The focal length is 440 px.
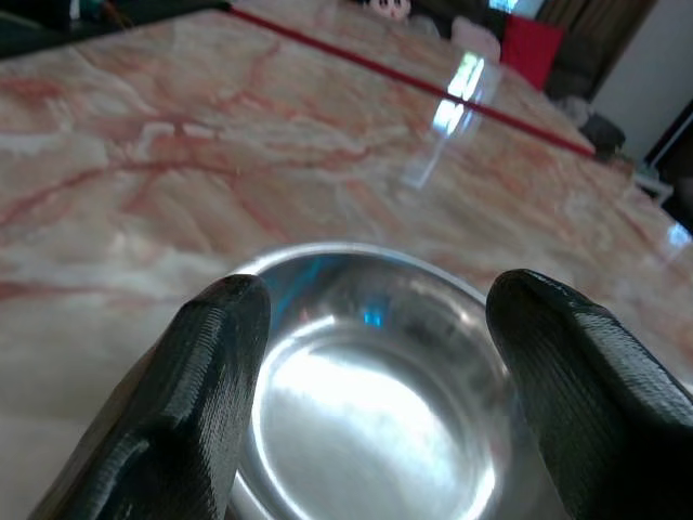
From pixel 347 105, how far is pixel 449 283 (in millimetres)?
426

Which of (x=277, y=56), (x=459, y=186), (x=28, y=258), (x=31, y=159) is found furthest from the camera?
(x=277, y=56)

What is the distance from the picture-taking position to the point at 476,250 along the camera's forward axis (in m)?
0.401

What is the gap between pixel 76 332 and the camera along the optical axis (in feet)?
0.650

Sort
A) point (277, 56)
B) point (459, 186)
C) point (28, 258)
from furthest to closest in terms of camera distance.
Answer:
1. point (277, 56)
2. point (459, 186)
3. point (28, 258)

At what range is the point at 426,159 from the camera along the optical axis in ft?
1.785

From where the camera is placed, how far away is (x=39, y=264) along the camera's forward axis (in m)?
0.221

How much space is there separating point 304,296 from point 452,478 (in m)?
0.112

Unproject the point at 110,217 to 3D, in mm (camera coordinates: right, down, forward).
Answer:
(-147, -25, 267)

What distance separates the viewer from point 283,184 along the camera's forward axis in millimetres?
370

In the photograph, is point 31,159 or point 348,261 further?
point 31,159

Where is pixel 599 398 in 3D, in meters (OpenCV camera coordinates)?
(0.035, 0.020, 0.062)

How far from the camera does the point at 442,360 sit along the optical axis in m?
0.250

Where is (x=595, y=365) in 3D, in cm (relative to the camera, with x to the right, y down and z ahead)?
(3.6, 1.6, 6.4)

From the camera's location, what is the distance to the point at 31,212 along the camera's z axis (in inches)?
9.73

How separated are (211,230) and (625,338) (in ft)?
0.861

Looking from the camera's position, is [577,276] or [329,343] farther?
[577,276]

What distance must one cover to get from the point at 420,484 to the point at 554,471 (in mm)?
141

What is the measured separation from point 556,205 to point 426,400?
0.452 m

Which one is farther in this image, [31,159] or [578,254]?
[578,254]

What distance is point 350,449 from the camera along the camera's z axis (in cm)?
19.7

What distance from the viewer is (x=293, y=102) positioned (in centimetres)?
54.1

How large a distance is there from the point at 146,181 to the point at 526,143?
0.713 m
